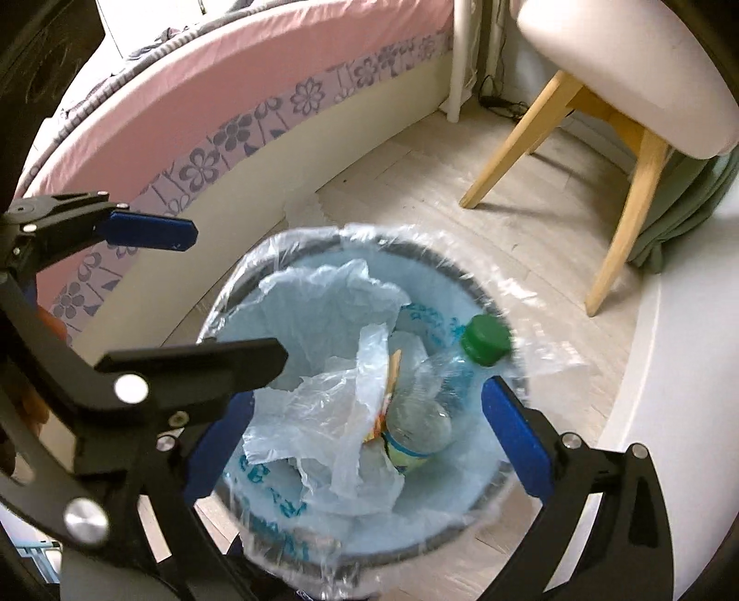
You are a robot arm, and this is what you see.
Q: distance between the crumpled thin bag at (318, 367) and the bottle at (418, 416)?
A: I get 11.6 centimetres.
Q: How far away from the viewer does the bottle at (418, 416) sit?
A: The camera is 20.9 centimetres from the bottle at (418, 416).
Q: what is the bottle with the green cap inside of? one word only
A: bin
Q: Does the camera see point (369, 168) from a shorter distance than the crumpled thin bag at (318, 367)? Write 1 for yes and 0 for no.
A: 0
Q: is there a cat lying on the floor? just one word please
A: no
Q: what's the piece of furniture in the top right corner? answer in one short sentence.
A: it's a chair with a pale seat and wooden legs.
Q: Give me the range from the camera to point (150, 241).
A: It's 10.9 centimetres away.
